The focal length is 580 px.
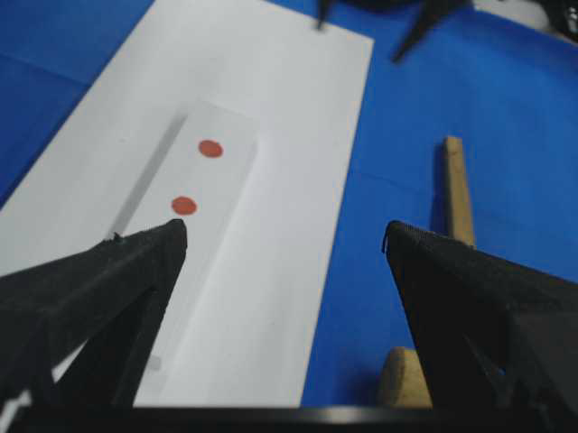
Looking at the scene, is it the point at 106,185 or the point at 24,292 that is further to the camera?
the point at 106,185

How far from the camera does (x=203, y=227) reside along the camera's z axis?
1.349 feet

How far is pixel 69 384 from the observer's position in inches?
4.96

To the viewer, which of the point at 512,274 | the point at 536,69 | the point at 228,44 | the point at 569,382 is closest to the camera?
the point at 569,382

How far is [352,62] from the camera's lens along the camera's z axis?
0.61 metres

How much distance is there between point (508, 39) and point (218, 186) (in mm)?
491

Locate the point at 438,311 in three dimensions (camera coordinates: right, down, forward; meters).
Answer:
(0.037, 0.023, 0.134)

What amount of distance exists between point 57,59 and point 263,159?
0.666 feet

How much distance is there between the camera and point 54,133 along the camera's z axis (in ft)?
1.49

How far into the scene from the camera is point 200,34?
1.891 feet

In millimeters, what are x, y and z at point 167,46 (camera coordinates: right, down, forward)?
(-107, -161, 552)

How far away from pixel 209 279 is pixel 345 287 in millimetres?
102

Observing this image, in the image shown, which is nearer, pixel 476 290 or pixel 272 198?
pixel 476 290

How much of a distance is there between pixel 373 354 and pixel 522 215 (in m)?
0.23

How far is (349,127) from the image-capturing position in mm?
544

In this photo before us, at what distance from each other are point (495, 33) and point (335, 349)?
0.52 m

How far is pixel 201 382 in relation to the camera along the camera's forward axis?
14.07 inches

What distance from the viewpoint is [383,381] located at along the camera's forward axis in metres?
0.37

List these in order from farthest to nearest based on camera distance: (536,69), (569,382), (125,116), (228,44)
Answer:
(536,69)
(228,44)
(125,116)
(569,382)

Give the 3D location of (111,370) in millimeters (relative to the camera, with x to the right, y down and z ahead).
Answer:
(-37, 35, 128)

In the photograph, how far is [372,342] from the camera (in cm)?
40.6

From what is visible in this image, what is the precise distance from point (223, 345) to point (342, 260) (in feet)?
0.40

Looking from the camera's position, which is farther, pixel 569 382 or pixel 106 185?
pixel 106 185
